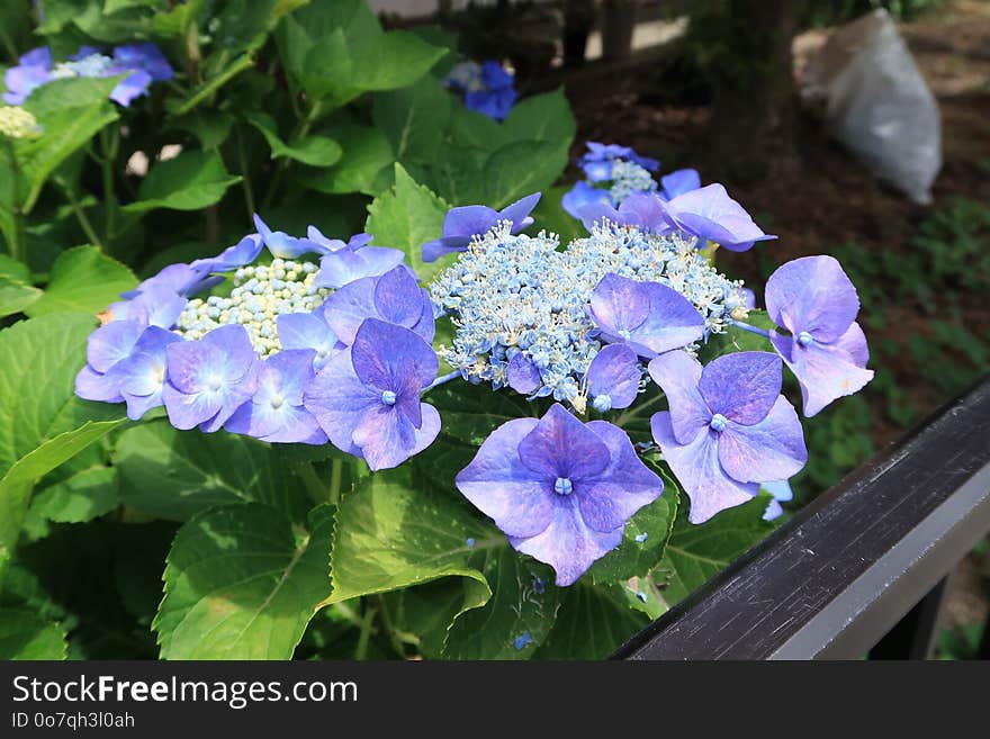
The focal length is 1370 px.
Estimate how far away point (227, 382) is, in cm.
47.1
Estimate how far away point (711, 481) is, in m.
0.43
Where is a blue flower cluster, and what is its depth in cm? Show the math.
Position in the image: (278, 345)
Edges: (89, 339), (433, 352)
Apparent span = √((433 − 89)² + (352 − 339)²) = 344 px
Actual span ≈ 11.9 cm
Distance from the camera = focal length × actual span ÷ apparent span = 1370 × 11.9 ÷ 344 = 47.4 cm
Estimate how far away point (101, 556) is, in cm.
66.5
